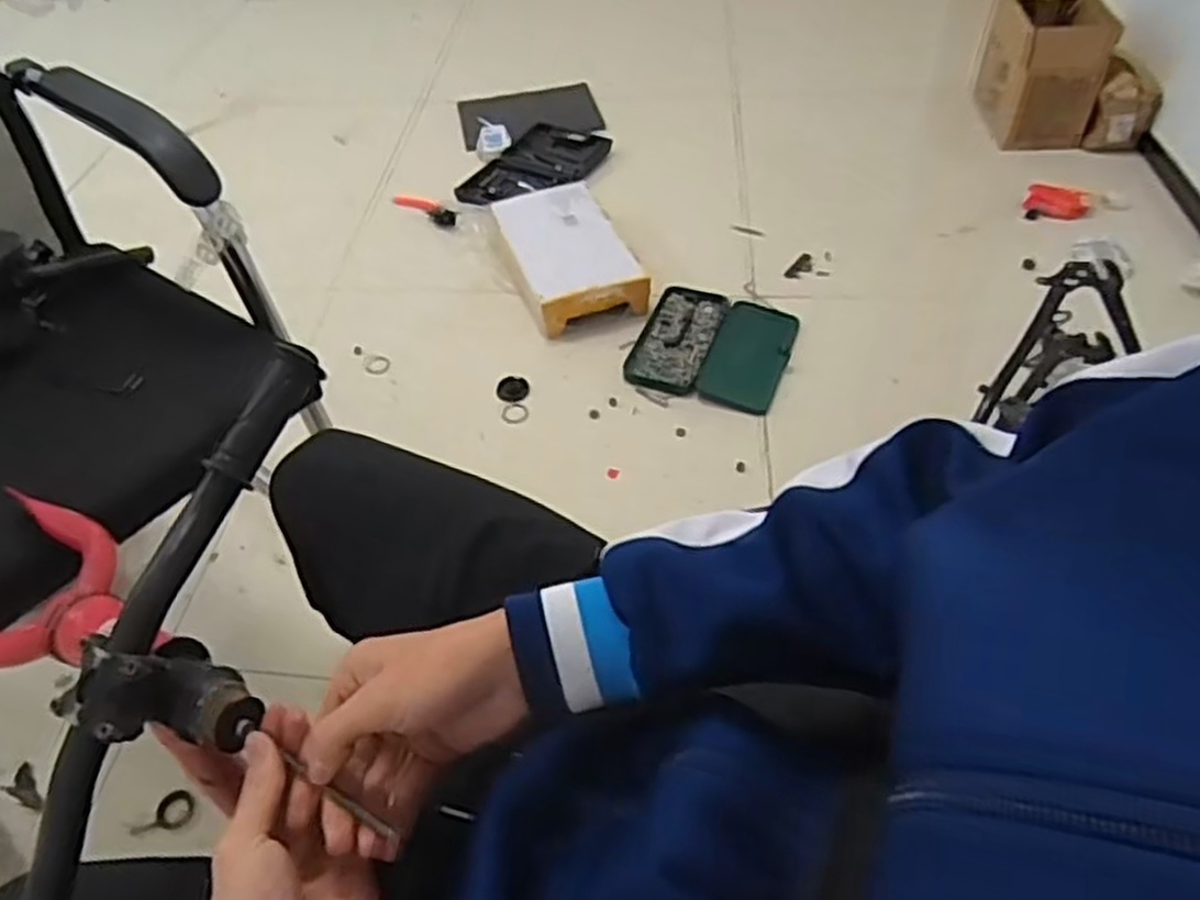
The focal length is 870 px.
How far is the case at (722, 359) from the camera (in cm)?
146.4
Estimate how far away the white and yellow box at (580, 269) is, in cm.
164.0
